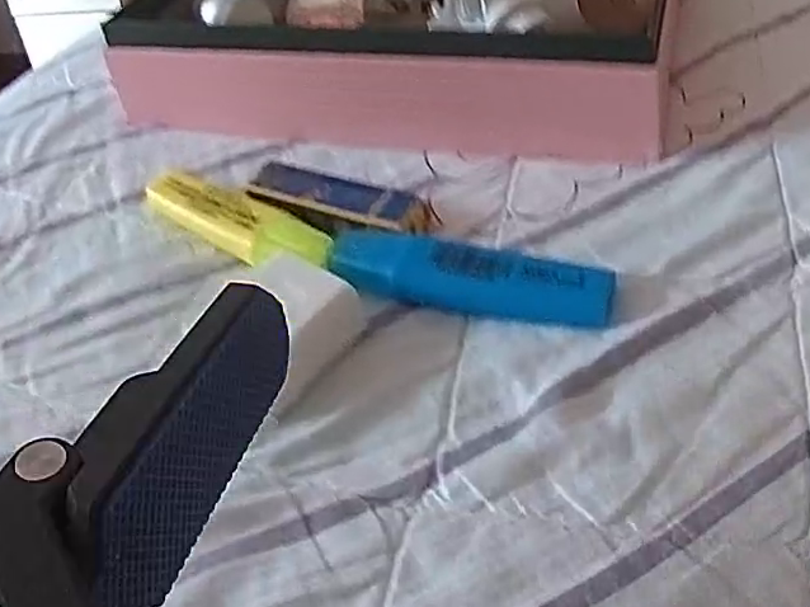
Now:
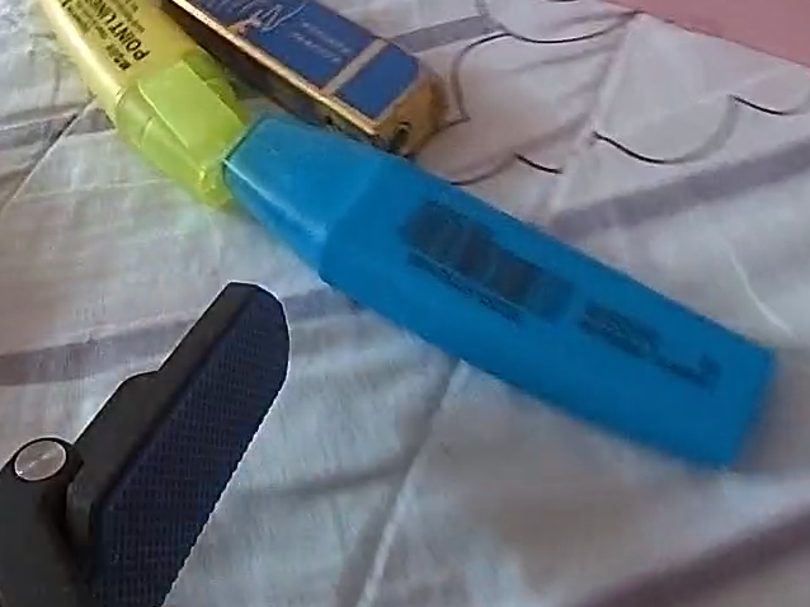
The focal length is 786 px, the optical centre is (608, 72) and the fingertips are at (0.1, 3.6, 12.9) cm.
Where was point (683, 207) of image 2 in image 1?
[559, 233]
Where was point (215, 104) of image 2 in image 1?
[312, 232]
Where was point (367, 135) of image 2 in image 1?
[398, 230]
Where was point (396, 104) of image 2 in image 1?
[408, 214]
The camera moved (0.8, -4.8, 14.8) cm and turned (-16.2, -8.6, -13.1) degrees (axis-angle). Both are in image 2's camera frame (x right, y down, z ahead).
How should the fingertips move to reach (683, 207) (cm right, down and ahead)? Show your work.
Match in image 1: (559, 233)
Lens distortion: small
Without the rotation = (559, 233) rotated by (16.2, 8.6, 13.1) degrees = (667, 8)
Shift in y = 8 - 207 = -199 px
Pixels from centre = 8 - 72 = -64 px
Depth = (focal length · move down - pixels from centre · move ahead) / shift = (786 · (-4.8) - (-64) · 14.8) / (-199) = (-3772.8 - (-947.2)) / (-199) = -2825.6 / (-199) = 14.2 cm
Right of the camera = (x - centre x) · depth / focal length = (683 - 608) · 14.2 / 786 = 1.4 cm
Down from the camera = (y - centre y) · depth / focal length = (207 - 72) · 14.2 / 786 = 2.4 cm
Offset = (right, down, depth) - fingertips = (1.4, 2.4, 14.2) - (0.1, 3.6, 12.9) = (1.3, -1.2, 1.3) cm
Between the fingers? no
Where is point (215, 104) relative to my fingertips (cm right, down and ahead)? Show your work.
Match in image 1: (312, 232)
Lens distortion: noticeable, but triangulation still works here
Without the rotation = (312, 232) rotated by (16.2, 8.6, 13.1) degrees = (439, -48)
Shift in x = 439 - 215 = 224 px
Pixels from centre = 439 - 608 = -169 px
Depth = (focal length · move right - pixels from centre · move ahead) / shift = (786 · 0.8 - (-169) · 14.8) / 224 = (628.8 - (-2501.2)) / 224 = 3130 / 224 = 14.0 cm
Right of the camera ≈ -7.7 cm
Down from the camera ≈ 0.6 cm
Offset = (right, down, depth) - fingertips = (-7.7, 0.6, 14.0) - (0.1, 3.6, 12.9) = (-7.8, -3.0, 1.1) cm
Between the fingers? no
